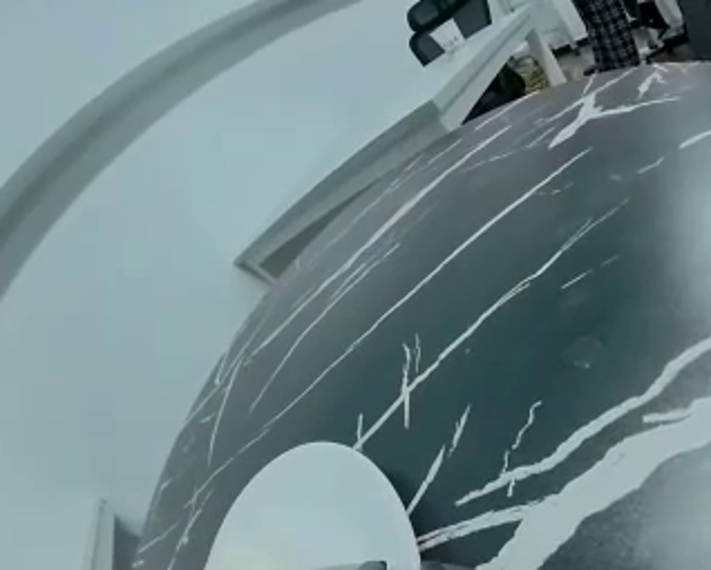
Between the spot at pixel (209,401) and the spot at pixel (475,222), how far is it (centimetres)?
Somewhere around 41.9 cm.
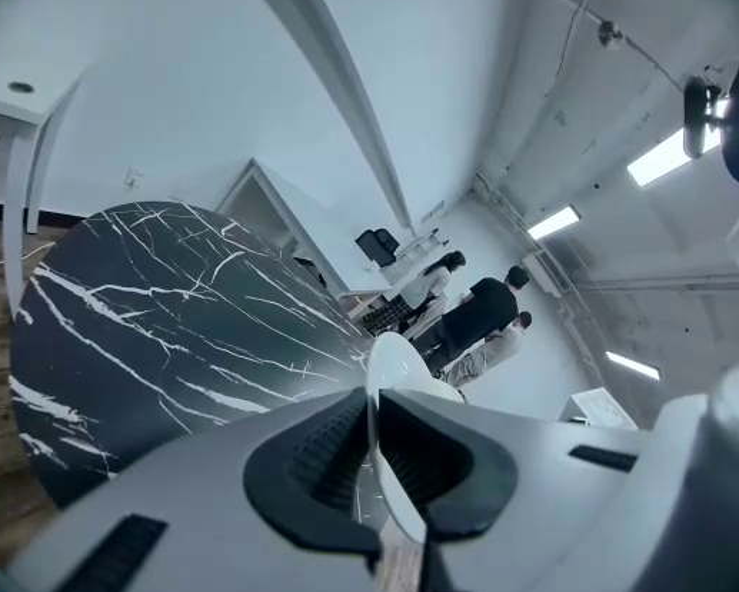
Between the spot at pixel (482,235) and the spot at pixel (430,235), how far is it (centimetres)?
Somewhere around 114.2 cm.
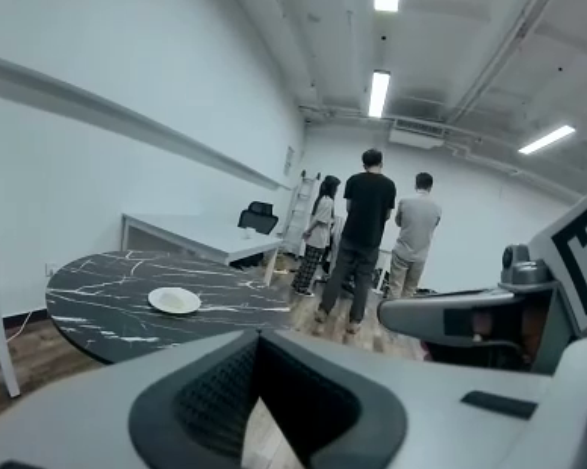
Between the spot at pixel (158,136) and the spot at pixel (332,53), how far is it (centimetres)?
Somewhere around 278.6 cm.
